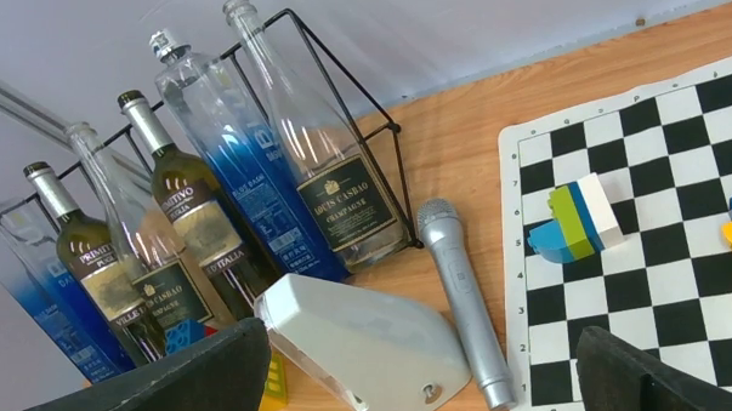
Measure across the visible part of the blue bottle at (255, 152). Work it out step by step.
Actual size ≈ 7.4 cm
Edge pixels: (218, 177), (277, 138)
Size in the image = √((277 − 218)² + (177 − 138)²) = 71 px
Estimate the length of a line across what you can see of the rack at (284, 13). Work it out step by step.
Actual size ≈ 23.2 cm
Edge pixels: (287, 9), (408, 192)
Size in the image = √((408 − 287)² + (192 − 9)²) = 219 px
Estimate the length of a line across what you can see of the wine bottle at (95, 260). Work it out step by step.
Actual size ≈ 5.5 cm
Edge pixels: (72, 273), (114, 251)
Size in the image = √((114 − 72)² + (273 − 251)²) = 47 px
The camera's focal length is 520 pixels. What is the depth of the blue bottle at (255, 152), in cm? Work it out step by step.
Distance from the camera = focal length × actual size ÷ size in the image = 520 × 7.4 ÷ 71 = 54.2 cm
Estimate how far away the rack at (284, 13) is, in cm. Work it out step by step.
Distance from the camera = focal length × actual size ÷ size in the image = 520 × 23.2 ÷ 219 = 55.1 cm
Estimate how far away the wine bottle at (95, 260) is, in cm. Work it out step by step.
Distance from the camera = focal length × actual size ÷ size in the image = 520 × 5.5 ÷ 47 = 60.9 cm
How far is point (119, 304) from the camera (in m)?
0.631
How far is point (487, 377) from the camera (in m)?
0.459
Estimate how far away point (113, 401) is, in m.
0.086
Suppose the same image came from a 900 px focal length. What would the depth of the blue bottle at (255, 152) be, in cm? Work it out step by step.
Distance from the camera = focal length × actual size ÷ size in the image = 900 × 7.4 ÷ 71 = 93.8 cm
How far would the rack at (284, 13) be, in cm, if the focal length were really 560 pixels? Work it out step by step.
Distance from the camera = focal length × actual size ÷ size in the image = 560 × 23.2 ÷ 219 = 59.3 cm
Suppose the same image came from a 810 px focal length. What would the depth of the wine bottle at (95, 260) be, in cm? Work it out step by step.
Distance from the camera = focal length × actual size ÷ size in the image = 810 × 5.5 ÷ 47 = 94.8 cm
